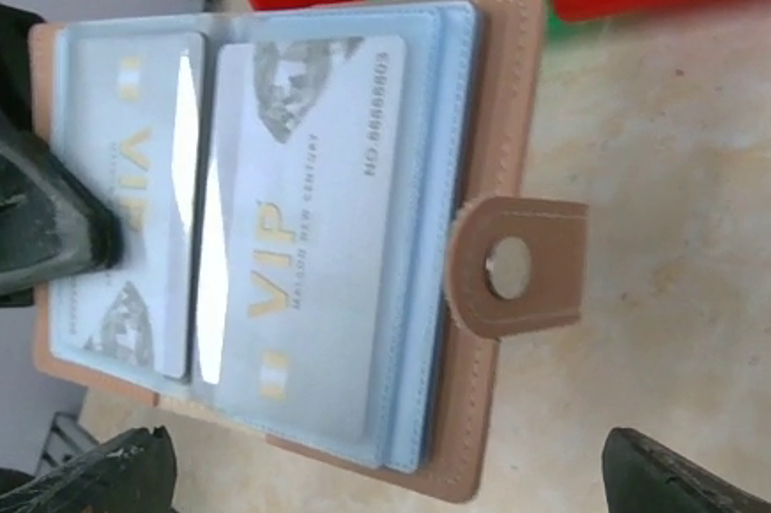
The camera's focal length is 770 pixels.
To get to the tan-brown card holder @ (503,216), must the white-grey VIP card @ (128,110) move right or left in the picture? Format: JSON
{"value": "right"}
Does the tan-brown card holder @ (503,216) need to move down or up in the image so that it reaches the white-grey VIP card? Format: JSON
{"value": "up"}
